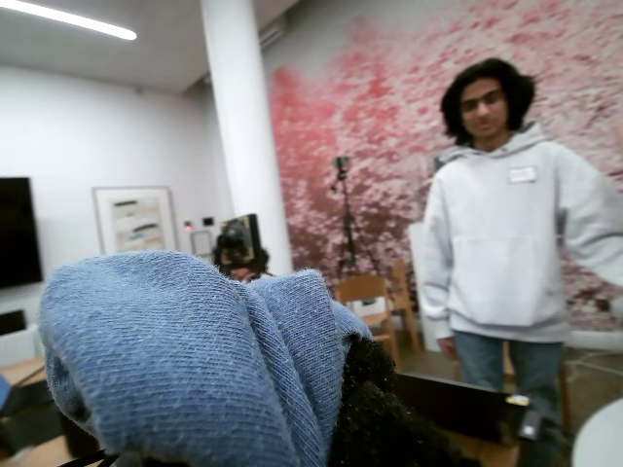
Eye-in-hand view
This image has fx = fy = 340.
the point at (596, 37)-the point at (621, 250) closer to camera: The point at (621, 250)
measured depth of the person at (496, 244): 3ft
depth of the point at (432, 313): 4ft
